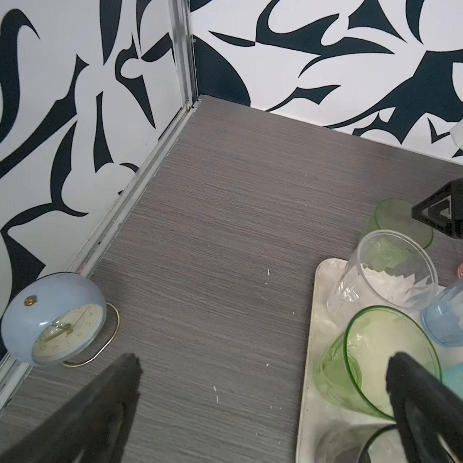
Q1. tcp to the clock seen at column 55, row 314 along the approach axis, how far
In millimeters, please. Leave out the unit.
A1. 125

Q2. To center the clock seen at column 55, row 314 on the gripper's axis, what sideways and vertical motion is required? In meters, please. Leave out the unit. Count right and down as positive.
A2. -0.199, 0.100

